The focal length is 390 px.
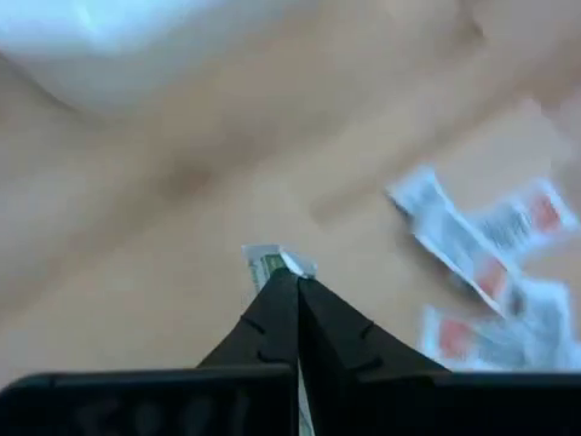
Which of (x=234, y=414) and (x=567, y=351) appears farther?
(x=567, y=351)

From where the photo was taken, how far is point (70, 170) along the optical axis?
0.649 ft

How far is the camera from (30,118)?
19.9cm

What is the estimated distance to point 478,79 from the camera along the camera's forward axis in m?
0.236

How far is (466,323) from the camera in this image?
20.9 cm

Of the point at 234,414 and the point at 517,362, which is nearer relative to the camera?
the point at 234,414

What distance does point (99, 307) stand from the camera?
189mm

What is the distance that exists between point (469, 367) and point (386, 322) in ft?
0.156

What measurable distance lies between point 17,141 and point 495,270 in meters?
0.262

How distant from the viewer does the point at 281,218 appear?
208mm

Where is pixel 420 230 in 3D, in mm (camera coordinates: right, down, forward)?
(68, 7, 211)

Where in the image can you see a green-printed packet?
[279, 262]

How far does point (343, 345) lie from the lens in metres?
0.067

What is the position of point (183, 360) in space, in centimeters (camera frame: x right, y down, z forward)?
(-5.4, 7.1, 19.1)

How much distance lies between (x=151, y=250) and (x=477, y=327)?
0.569 feet

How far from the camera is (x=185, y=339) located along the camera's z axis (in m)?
0.192

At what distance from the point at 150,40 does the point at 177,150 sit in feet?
0.218
